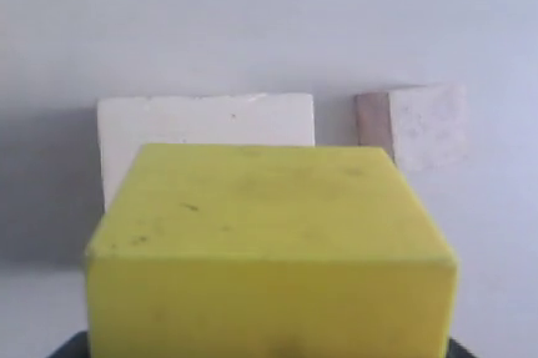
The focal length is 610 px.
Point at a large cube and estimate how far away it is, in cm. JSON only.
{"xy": [271, 286], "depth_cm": 9.6}
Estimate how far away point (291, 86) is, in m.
0.31
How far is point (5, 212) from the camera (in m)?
0.28
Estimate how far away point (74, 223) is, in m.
0.29
